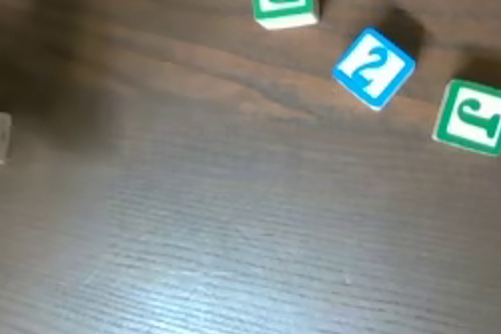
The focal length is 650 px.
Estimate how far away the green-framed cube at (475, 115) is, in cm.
30.5
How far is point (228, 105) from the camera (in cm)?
36.2
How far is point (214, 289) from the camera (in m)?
0.358
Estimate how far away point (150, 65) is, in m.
0.374
